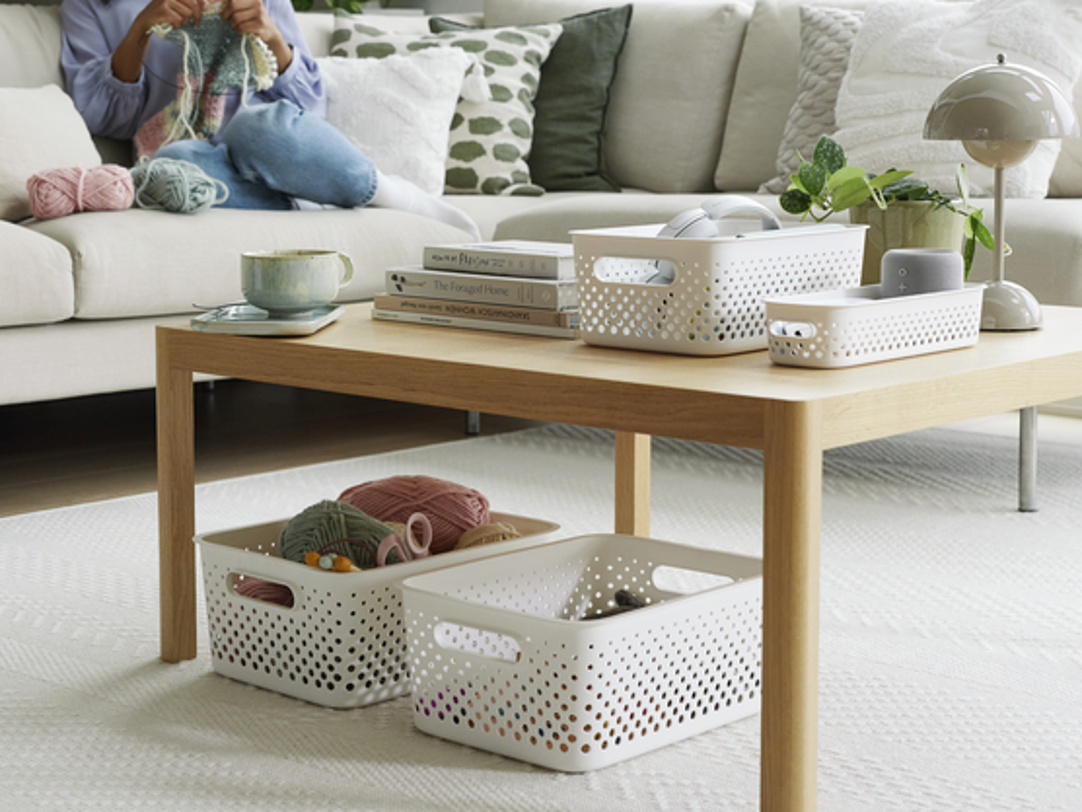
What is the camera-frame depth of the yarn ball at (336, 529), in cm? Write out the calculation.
Edges: (286, 524), (395, 533)
True size across the view ~ 11.5 cm
Apparent size = sqrt((395 - 286)**2 + (533 - 524)**2) = 109 px
Focal length ~ 1550 px
Distance = focal length * true size / apparent size = 1550 * 11.5 / 109 = 163.5 cm
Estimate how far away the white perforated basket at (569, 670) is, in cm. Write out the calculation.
Edges: (406, 652), (762, 652)
True size across the view ~ 32.8 cm
Apparent size = 762 - 406 = 356 px
Distance = focal length * true size / apparent size = 1550 * 32.8 / 356 = 142.8 cm
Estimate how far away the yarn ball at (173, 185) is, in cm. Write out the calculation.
Edges: (132, 181), (228, 190)
True size across the view ~ 17.7 cm
Apparent size = sqrt((228 - 132)**2 + (190 - 181)**2) = 96 px
Distance = focal length * true size / apparent size = 1550 * 17.7 / 96 = 285.8 cm
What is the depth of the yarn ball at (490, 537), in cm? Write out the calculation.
Edges: (453, 547), (520, 534)
True size across the view ~ 7.4 cm
Apparent size = sqrt((520 - 453)**2 + (547 - 534)**2) = 68 px
Distance = focal length * true size / apparent size = 1550 * 7.4 / 68 = 168.7 cm
